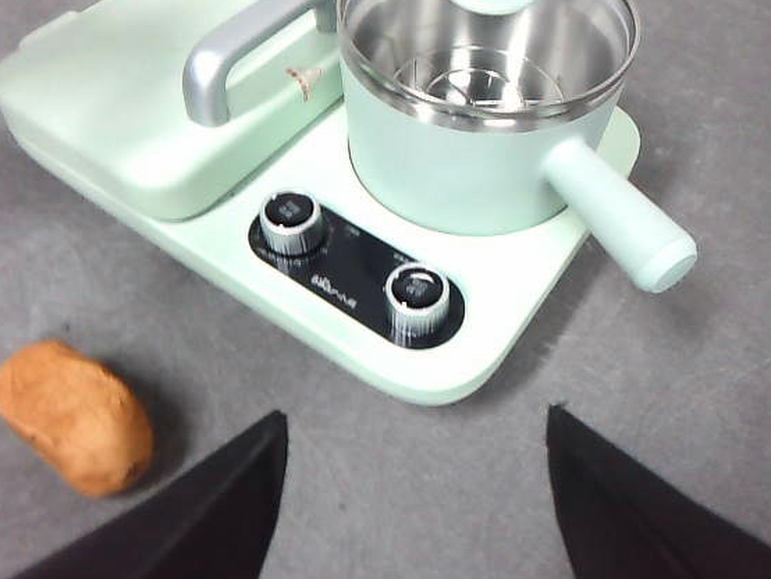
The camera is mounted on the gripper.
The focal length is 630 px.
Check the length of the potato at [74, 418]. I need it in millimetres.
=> Along its longest axis, the potato at [74, 418] measures 91 mm.
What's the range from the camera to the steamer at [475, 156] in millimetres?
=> The camera is separated from the steamer at [475, 156] by 308 mm.
